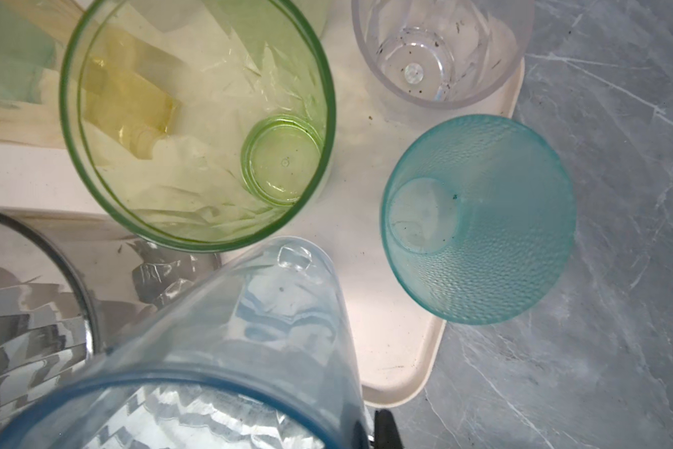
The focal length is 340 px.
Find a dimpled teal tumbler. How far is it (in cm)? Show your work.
Pixel: (478, 199)
Endpoints: (381, 219), (575, 219)
Apparent size = 575 - 381 = 194 px
True size ≈ 7.9 cm
Depth = focal length · true size / apparent size = 340 · 7.9 / 194 = 13.8 cm
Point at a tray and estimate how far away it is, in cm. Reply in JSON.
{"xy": [9, 176], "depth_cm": 23.4}
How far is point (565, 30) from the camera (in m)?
0.250
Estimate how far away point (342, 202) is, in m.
0.247
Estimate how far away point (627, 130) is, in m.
0.258
